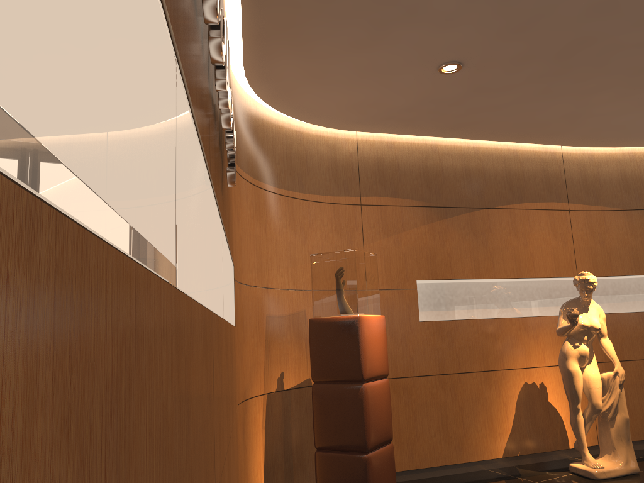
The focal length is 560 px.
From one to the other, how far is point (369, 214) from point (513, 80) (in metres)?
1.78

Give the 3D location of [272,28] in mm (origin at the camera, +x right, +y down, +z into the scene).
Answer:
(-315, -1360, 3564)

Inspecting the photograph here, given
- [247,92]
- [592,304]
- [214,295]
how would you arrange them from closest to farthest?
1. [214,295]
2. [247,92]
3. [592,304]

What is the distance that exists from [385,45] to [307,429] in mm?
3127

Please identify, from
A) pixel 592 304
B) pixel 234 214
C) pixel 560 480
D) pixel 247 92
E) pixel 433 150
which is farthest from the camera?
pixel 433 150

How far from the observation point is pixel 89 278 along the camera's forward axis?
1.30 ft

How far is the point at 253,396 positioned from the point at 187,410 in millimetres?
3339

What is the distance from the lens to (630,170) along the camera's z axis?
6427mm

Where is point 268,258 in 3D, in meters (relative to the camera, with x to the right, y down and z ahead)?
(-0.44, 0.14, 4.63)

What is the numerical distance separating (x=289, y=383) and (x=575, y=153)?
13.8ft

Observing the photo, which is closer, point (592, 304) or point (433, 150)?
point (592, 304)

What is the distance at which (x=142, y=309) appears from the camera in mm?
583

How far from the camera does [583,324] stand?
203 inches

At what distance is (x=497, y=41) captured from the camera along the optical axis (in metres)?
3.87

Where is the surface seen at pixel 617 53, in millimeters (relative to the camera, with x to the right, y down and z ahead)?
(2185, -1389, 4126)

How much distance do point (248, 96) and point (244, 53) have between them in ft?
2.49

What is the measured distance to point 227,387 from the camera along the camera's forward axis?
239cm

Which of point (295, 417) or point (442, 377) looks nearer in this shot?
point (295, 417)

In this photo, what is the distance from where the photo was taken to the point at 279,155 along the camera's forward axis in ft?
16.3

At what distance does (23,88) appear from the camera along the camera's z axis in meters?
0.30

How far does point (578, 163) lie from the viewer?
20.8 feet

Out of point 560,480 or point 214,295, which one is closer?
point 214,295

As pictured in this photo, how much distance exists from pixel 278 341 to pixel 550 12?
10.2ft
